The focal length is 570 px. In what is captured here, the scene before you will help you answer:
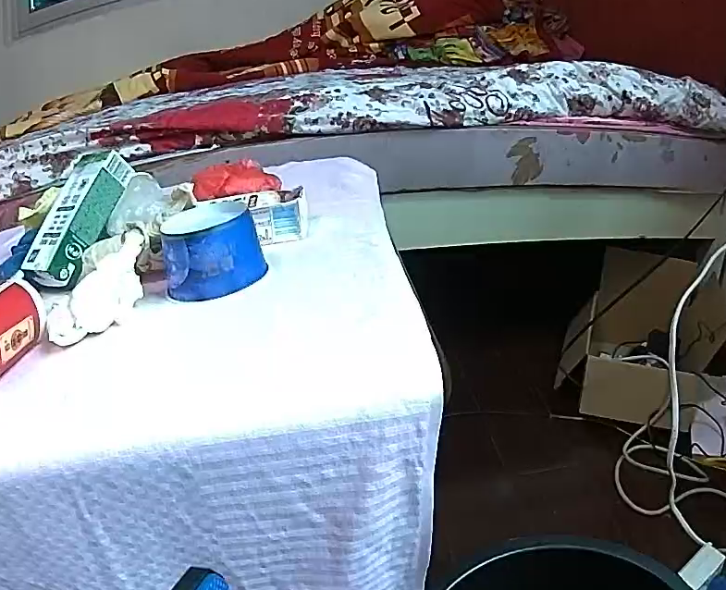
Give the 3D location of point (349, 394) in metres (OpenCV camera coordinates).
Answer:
(-0.007, 0.051, 0.291)

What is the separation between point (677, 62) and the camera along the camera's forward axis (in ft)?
3.36

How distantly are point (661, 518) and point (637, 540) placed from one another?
0.196 ft

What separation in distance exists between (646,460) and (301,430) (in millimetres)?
723

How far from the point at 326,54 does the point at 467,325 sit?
3.151 ft

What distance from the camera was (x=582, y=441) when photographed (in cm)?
85.6

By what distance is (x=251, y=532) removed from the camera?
31.2 centimetres

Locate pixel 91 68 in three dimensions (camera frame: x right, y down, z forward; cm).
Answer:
(-113.3, -96.3, 201.5)

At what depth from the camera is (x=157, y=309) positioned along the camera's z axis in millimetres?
403

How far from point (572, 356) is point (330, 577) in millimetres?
758

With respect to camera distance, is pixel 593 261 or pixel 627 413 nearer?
pixel 627 413

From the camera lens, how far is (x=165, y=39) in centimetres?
202.3

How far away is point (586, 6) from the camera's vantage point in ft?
4.58

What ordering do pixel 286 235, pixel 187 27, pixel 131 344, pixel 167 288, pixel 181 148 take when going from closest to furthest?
1. pixel 131 344
2. pixel 167 288
3. pixel 286 235
4. pixel 181 148
5. pixel 187 27

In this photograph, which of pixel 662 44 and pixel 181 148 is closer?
pixel 181 148

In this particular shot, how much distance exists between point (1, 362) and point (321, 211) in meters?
0.33

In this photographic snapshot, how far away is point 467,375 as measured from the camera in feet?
3.42

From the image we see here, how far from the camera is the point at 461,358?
109.3 cm

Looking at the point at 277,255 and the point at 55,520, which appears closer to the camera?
the point at 55,520

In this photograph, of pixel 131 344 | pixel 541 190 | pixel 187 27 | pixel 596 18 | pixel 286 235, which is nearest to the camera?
pixel 131 344

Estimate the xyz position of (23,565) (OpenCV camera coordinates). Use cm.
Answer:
(-24.2, 16.4, 30.5)

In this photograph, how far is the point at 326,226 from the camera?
51.3cm

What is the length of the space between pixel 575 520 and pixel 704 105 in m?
0.75
